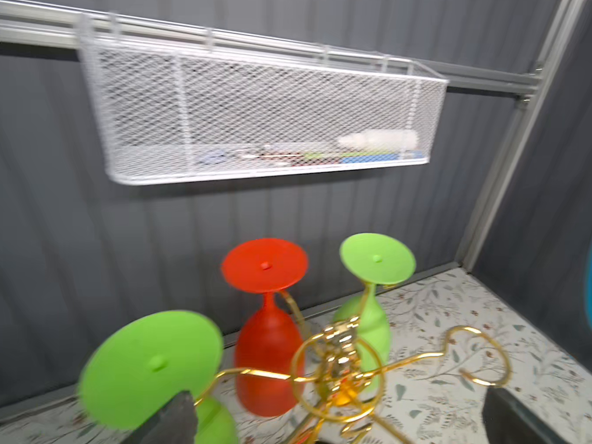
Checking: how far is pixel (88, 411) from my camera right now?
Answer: 173 millimetres
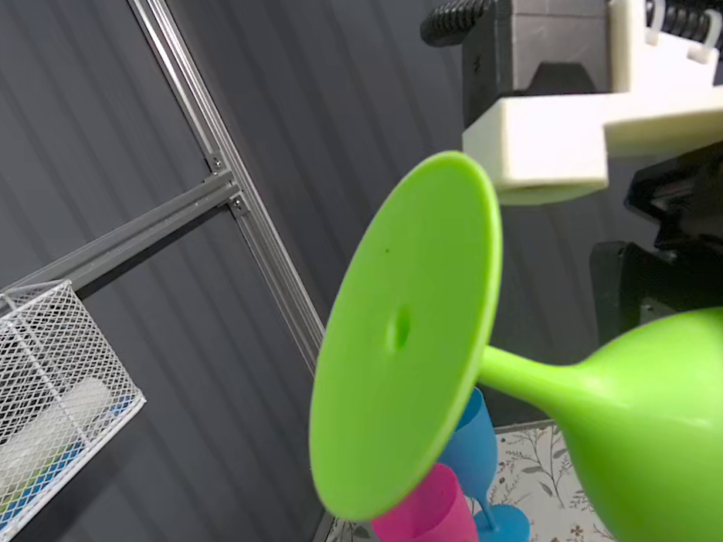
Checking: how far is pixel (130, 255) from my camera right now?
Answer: 566 millimetres
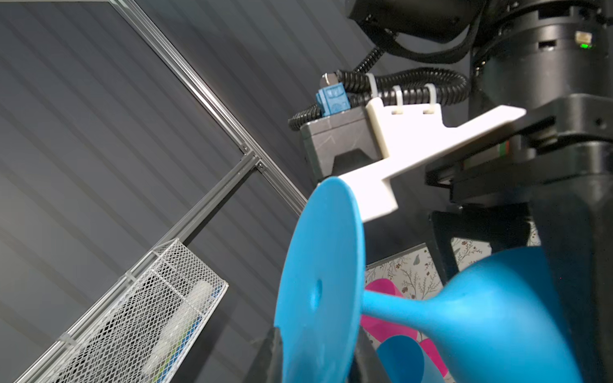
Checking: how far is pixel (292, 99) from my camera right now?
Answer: 684 millimetres
